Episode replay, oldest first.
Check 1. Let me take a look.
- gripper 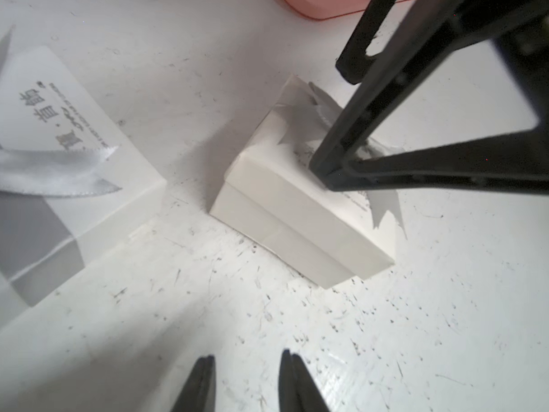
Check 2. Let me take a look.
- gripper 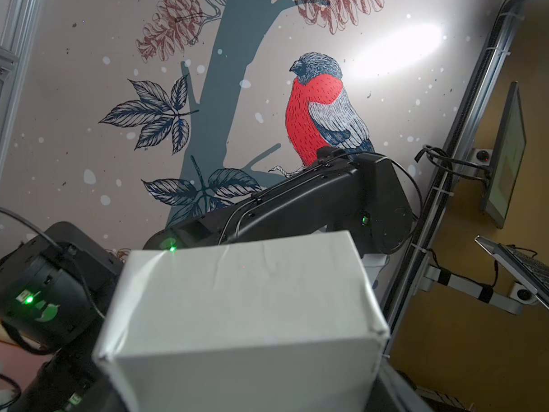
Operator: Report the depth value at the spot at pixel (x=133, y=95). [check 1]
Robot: 0.16 m
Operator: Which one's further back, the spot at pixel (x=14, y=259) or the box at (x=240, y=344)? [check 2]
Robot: the spot at pixel (x=14, y=259)
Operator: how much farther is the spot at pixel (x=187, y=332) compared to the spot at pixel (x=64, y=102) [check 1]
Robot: 0.02 m
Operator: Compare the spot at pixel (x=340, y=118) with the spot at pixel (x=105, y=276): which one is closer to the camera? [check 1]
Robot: the spot at pixel (x=340, y=118)
